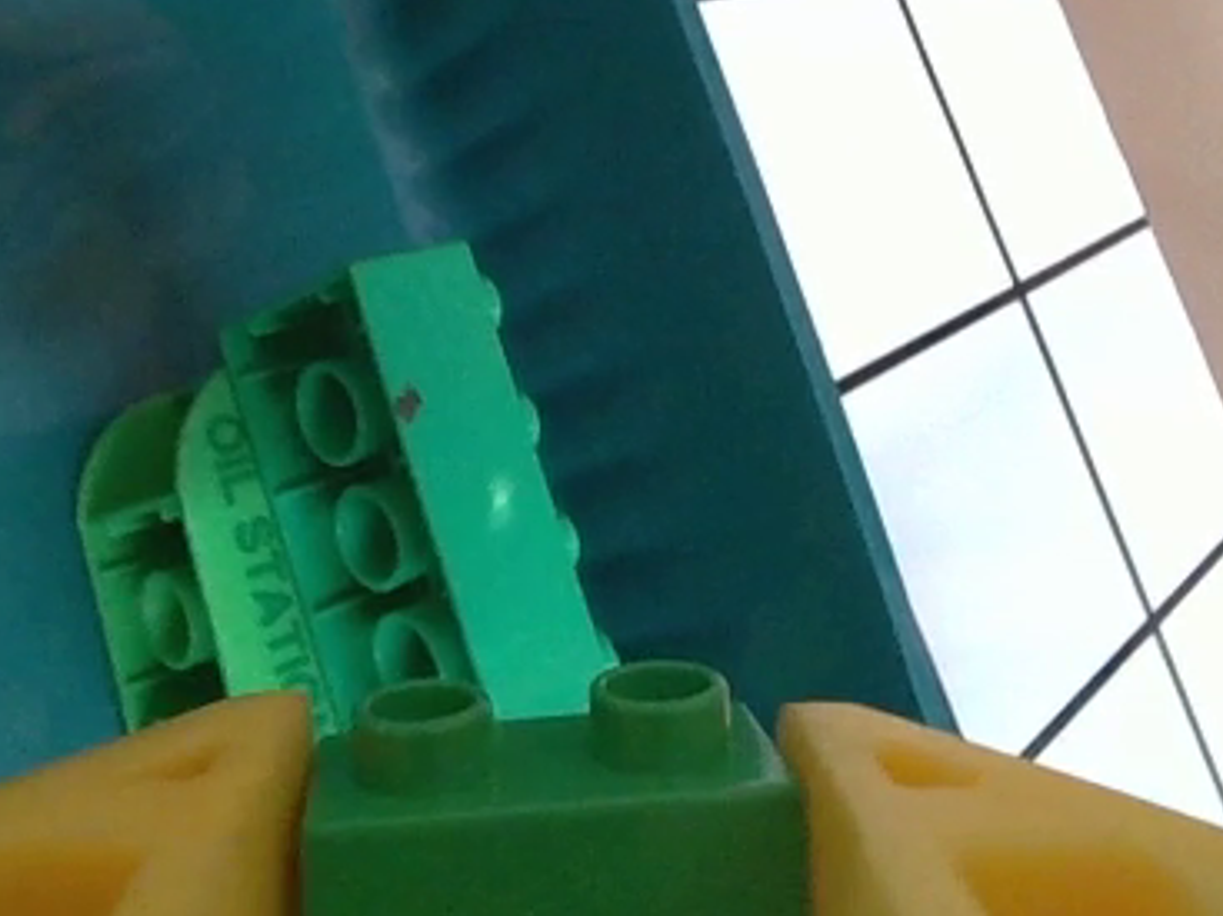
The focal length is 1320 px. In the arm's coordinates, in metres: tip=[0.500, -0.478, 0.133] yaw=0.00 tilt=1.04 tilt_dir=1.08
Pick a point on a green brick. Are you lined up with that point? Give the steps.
Green brick: pixel (538, 894)
Spot straight below the gripper: (546, 764)
Gap right in the picture: about -0.011 m
Gap up in the picture: about -0.008 m
Picture right, in the arm's axes = (cos(yaw), sin(yaw)) = (cos(0.00), sin(0.00)) = (1.000, 0.000)
Picture up, in the arm's axes = (-sin(yaw), cos(yaw)) = (0.000, 1.000)
Move = gap right * picture right + gap up * picture up = -0.011 * (1.000, 0.000) + (-0.008) * (0.000, 1.000) = (-0.011, -0.008) m
Goal = tip + move = (0.500, -0.478) + (-0.011, -0.008) = (0.489, -0.486) m
Length of the move = sqrt((-0.011)^2 + (-0.008)^2) = 0.014 m
Lined up (within 0.02 m)? 0.014 < 0.02, so yes
